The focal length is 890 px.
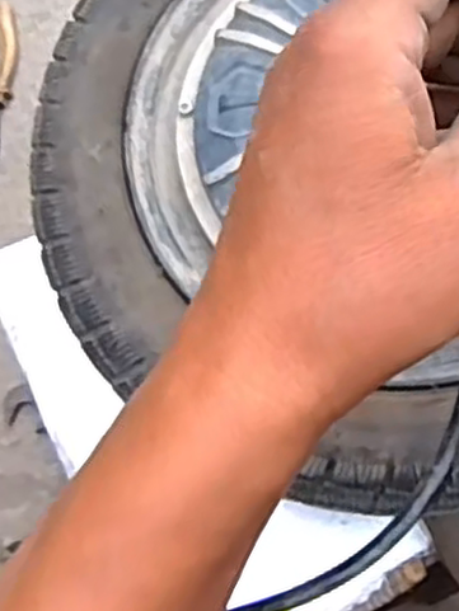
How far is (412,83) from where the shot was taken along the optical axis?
20.3 cm

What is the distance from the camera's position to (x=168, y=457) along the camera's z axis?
0.199 m

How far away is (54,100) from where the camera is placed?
1.439ft

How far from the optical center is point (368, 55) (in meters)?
0.197

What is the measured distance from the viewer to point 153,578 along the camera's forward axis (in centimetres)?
19.5

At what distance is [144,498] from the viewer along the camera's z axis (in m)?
0.198

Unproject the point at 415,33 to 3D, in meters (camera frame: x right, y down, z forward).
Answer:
(0.044, -0.065, 0.204)

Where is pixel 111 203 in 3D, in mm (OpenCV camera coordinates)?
(-54, -48, 421)

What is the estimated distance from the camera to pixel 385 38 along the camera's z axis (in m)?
0.200

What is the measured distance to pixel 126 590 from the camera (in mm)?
195

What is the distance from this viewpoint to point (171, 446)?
7.87 inches

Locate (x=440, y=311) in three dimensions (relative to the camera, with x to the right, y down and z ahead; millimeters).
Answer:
(48, 1, 200)
